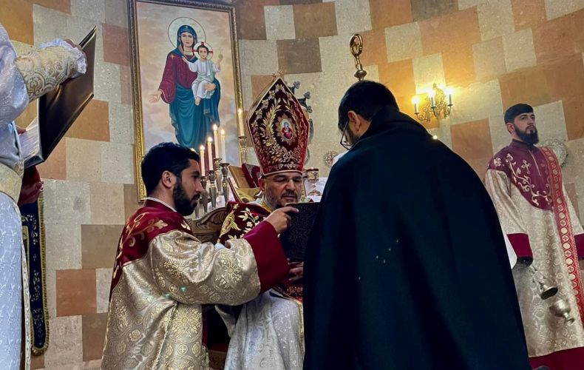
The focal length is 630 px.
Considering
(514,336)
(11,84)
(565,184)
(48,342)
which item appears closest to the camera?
(514,336)

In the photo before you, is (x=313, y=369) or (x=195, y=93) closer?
(x=313, y=369)

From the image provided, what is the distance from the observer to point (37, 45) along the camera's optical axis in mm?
6605

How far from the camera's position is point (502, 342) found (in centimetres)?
203

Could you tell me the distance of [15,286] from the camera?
2.54 m

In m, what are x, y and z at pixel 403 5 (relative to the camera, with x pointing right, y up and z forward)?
(1.51, 2.41, 8.49)

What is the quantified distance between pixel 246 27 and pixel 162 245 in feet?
18.8

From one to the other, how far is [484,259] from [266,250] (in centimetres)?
143

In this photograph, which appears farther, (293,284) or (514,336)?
(293,284)

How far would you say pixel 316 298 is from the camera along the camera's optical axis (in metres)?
2.12

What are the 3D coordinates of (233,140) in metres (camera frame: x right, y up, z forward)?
(-0.73, 0.55, 7.85)

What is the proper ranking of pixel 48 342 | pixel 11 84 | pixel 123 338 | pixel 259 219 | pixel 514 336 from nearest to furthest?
1. pixel 514 336
2. pixel 11 84
3. pixel 123 338
4. pixel 259 219
5. pixel 48 342

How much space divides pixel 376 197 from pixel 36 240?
185 inches

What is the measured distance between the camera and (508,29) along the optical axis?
778cm

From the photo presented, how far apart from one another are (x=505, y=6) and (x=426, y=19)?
100cm

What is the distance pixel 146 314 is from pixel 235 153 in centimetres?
473

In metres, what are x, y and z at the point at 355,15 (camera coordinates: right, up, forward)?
(0.88, 2.32, 8.67)

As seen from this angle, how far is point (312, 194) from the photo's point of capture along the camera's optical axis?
5.00 m

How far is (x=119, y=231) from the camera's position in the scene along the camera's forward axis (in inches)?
273

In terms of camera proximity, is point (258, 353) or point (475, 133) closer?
point (258, 353)

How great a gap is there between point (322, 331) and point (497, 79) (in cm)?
640

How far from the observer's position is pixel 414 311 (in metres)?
2.06

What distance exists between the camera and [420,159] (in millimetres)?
2221
